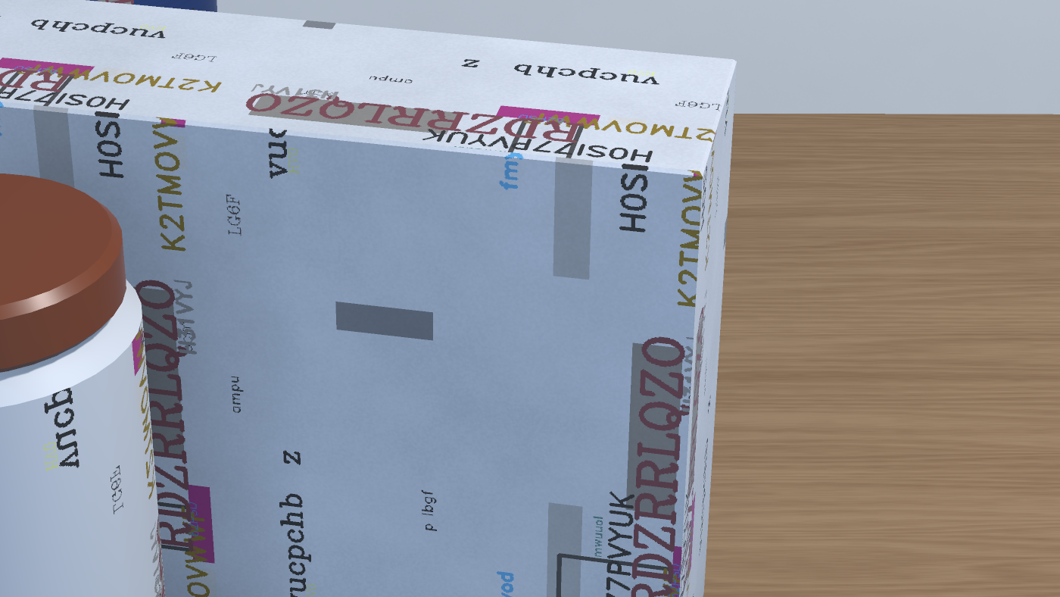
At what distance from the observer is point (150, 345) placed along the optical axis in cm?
53.7

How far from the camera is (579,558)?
542 millimetres

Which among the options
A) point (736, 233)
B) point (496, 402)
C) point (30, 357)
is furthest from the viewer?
point (736, 233)

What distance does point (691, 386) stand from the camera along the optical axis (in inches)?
20.27

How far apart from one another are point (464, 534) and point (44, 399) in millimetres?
123

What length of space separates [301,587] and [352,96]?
125 millimetres

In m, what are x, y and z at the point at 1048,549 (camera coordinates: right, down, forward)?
(0.143, 0.069, 0.636)

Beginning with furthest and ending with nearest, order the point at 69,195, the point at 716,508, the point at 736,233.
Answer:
the point at 736,233 → the point at 716,508 → the point at 69,195

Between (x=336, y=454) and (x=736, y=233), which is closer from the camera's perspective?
(x=336, y=454)

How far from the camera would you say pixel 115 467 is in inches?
18.96

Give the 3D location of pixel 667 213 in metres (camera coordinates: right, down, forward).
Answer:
(0.029, -0.018, 0.493)

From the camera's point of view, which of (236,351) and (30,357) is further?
(236,351)

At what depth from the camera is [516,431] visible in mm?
528

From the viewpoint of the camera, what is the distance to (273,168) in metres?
0.51

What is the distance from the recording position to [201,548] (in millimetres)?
563

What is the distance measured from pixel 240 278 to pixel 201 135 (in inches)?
1.41

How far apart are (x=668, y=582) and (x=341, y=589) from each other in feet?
0.27

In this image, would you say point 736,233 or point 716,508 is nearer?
point 716,508

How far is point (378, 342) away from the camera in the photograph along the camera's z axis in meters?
0.52

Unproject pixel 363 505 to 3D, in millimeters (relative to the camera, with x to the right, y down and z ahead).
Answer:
(-39, 49, 547)

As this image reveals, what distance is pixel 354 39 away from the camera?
545 mm

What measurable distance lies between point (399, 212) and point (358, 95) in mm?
31

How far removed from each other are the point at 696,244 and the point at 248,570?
147 millimetres
